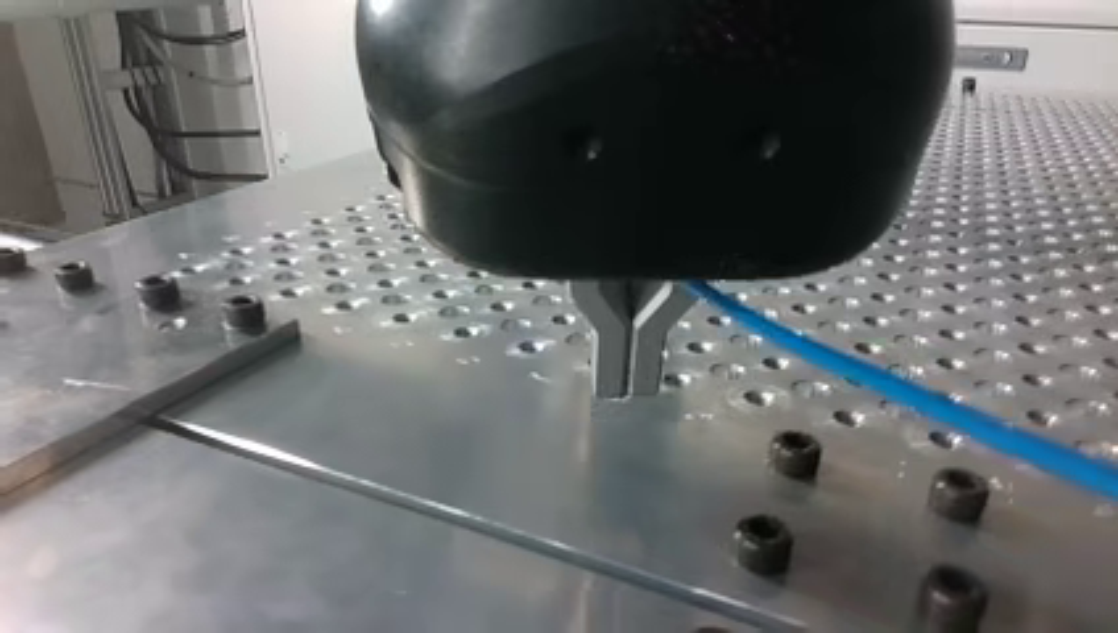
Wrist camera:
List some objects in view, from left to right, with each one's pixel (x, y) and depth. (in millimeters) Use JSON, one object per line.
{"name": "black socket head bolt", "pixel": [11, 259], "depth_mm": 250}
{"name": "black socket head bolt", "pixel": [75, 275], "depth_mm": 235}
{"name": "flat metal plate", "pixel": [75, 373], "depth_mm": 183}
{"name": "black socket head bolt", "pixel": [156, 291], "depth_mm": 215}
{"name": "flat metal plate", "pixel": [156, 531], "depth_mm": 140}
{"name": "black socket head bolt", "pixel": [241, 312], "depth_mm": 203}
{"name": "flat metal plate", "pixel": [758, 476], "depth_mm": 160}
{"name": "black socket head bolt", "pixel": [763, 542], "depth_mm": 133}
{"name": "black socket head bolt", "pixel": [797, 454], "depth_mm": 157}
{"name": "black socket head bolt", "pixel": [955, 600], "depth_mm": 122}
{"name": "black socket head bolt", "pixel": [958, 494], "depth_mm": 146}

